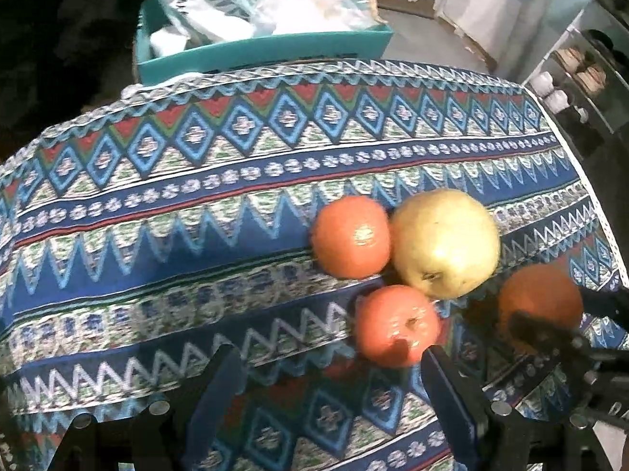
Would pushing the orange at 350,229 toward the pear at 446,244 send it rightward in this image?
yes

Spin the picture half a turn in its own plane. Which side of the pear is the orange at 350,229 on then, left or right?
right

